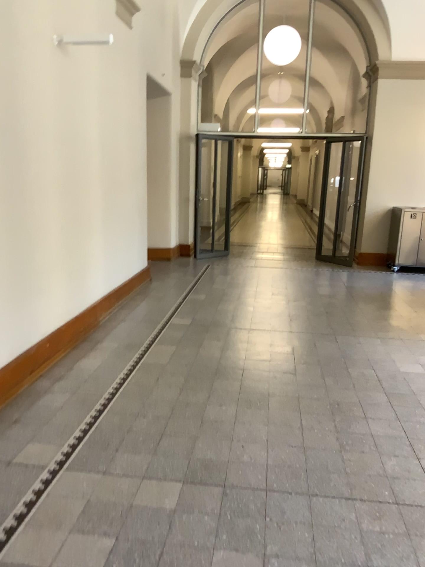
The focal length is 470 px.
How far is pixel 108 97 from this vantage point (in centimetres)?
470

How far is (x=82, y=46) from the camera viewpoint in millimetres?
3959

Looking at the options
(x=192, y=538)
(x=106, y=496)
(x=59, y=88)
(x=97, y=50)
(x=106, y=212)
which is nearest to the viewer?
(x=192, y=538)

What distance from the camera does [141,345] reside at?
4051mm

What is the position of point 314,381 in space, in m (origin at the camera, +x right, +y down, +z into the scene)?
(0.75, 0.76, 3.45)

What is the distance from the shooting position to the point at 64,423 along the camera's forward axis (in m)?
2.78

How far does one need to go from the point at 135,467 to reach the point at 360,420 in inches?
55.1

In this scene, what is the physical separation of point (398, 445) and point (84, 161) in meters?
3.29

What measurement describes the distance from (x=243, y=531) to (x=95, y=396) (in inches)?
58.8

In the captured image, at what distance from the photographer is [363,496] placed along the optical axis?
222 cm

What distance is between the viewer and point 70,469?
7.78 feet

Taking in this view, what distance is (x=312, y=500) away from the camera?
2.18 meters

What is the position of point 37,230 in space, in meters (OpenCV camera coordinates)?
(-1.24, -0.33, 3.35)

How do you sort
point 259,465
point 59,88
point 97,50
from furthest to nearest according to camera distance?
point 97,50
point 59,88
point 259,465

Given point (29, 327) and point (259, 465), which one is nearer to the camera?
point (259, 465)

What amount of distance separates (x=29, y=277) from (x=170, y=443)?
1.54 meters

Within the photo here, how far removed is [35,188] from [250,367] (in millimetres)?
2056

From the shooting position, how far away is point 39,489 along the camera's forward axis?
2205 millimetres

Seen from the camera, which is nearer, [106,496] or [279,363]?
[106,496]

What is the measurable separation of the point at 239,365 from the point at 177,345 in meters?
0.65

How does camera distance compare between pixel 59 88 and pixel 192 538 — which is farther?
pixel 59 88

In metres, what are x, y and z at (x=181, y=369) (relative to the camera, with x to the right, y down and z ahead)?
(-0.23, 0.70, 3.58)

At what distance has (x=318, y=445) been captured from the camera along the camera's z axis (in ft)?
8.62
